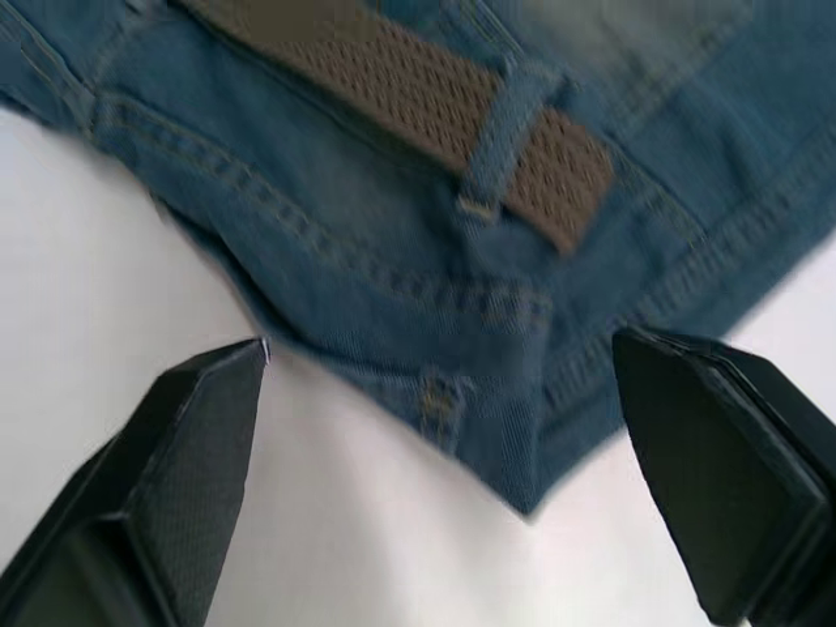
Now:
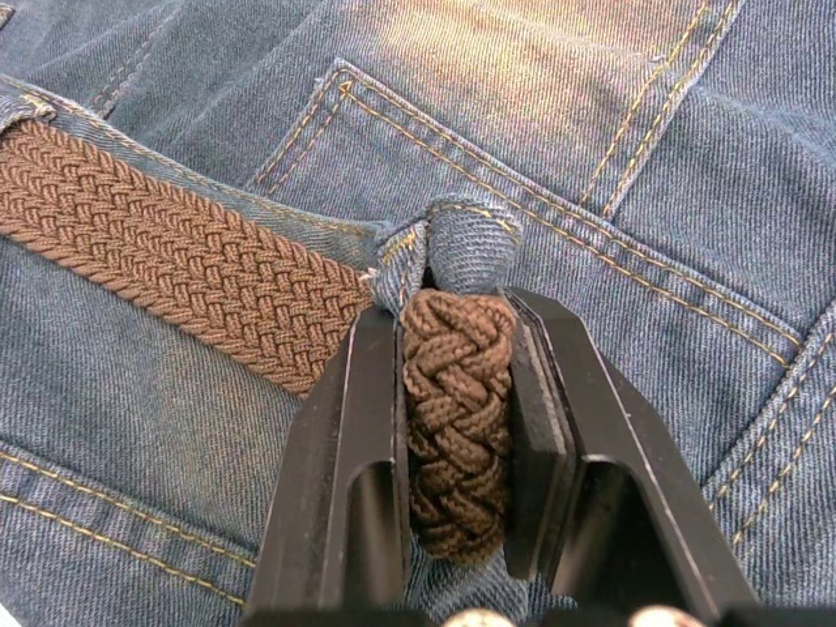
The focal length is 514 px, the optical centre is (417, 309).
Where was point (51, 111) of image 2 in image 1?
out of view
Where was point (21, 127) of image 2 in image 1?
out of view
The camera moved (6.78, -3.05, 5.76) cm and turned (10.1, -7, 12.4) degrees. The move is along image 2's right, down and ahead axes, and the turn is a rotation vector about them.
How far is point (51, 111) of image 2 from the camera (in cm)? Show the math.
In image 1: out of view, so can't triangulate
Estimated depth ≈ 12.0 cm
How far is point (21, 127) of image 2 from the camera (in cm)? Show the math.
In image 1: out of view, so can't triangulate
Estimated depth ≈ 11.7 cm
